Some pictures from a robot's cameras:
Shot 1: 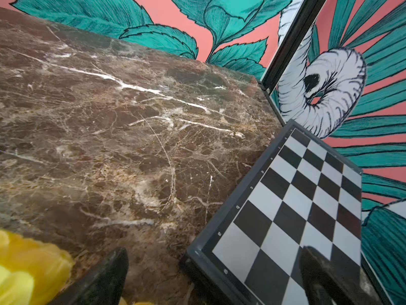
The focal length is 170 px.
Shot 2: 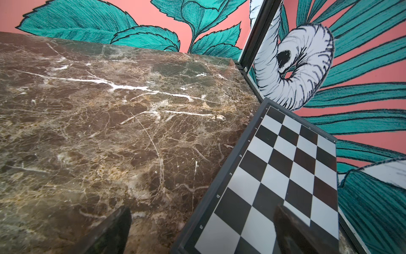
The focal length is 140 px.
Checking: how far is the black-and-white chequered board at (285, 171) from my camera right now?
16.9 cm

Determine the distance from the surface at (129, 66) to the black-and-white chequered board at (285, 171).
32.1 cm

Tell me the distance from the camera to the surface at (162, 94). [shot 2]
26.1 cm

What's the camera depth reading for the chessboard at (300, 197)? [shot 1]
17.2 cm

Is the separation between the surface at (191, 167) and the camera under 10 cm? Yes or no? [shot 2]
no

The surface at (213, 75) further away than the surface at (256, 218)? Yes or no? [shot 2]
yes

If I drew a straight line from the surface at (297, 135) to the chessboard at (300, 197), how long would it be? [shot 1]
10.7 cm

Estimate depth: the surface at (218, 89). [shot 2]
31.0 cm

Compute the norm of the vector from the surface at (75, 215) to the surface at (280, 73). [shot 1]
51.1 cm

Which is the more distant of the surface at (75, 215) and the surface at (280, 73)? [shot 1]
the surface at (280, 73)

